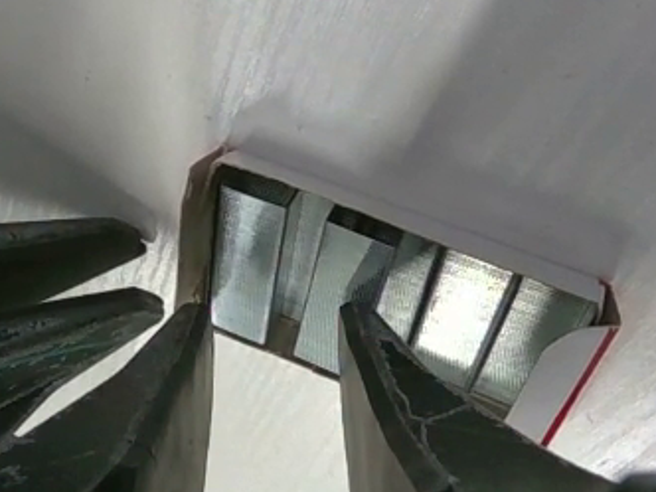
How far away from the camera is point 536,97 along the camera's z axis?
122mm

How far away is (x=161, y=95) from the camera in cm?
14.7

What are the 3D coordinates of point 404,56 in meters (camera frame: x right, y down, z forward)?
(0.011, -0.028, 0.125)

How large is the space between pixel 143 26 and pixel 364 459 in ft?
0.254

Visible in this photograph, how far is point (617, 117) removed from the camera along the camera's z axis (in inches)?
4.72

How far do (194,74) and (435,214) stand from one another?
0.152 ft

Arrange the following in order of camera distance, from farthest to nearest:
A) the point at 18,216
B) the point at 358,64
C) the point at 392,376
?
the point at 18,216 > the point at 358,64 > the point at 392,376

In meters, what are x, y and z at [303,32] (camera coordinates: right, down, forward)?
(-0.004, -0.032, 0.129)

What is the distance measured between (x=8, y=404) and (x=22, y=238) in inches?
1.43

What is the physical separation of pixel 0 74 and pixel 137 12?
0.037 m

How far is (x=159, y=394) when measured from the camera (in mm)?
99

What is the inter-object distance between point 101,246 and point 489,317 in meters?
0.073

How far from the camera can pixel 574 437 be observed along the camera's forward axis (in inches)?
6.46

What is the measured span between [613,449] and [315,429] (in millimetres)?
64

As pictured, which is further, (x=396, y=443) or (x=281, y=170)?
(x=281, y=170)

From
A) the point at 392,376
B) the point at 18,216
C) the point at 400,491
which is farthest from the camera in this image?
the point at 18,216

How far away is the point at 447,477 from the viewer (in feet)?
0.246

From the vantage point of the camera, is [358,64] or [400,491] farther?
[358,64]

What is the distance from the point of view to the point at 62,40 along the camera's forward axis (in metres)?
0.146

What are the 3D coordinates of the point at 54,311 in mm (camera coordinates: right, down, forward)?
(-49, 12, 151)

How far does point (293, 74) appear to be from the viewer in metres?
0.134

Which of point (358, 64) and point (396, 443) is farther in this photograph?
point (358, 64)

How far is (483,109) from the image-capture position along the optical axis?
0.414 ft
